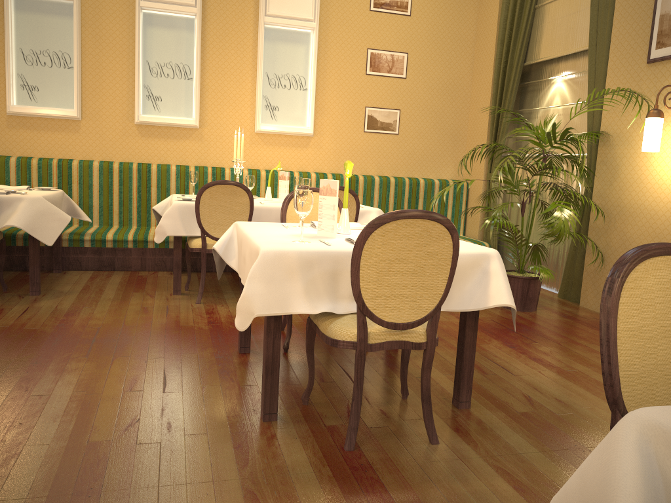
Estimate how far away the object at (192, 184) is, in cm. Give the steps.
Endpoints: (194, 171), (193, 195)
Real size ≈ 22.6 cm
Size in pixels = √((194 - 193)² + (195 - 171)²) = 24 px
Focal length ≈ 580 px
Depth = focal length · real size / size in pixels = 580 · 22.6 / 24 = 546.2 cm
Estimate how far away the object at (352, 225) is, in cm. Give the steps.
Endpoints: (310, 224), (364, 226)
Real size ≈ 30.4 cm
Size in pixels = √((364 - 310)² + (226 - 224)²) = 54 px
Depth = focal length · real size / size in pixels = 580 · 30.4 / 54 = 326.5 cm
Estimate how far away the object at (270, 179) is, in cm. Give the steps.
Endpoints: (280, 161), (265, 197)
Real size ≈ 35.7 cm
Size in pixels = √((280 - 265)² + (197 - 161)²) = 39 px
Depth = focal length · real size / size in pixels = 580 · 35.7 / 39 = 530.9 cm
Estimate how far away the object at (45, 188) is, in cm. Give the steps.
Endpoints: (32, 188), (57, 189)
Real size ≈ 22.0 cm
Size in pixels = √((57 - 32)² + (189 - 188)²) = 25 px
Depth = focal length · real size / size in pixels = 580 · 22.0 / 25 = 510.4 cm
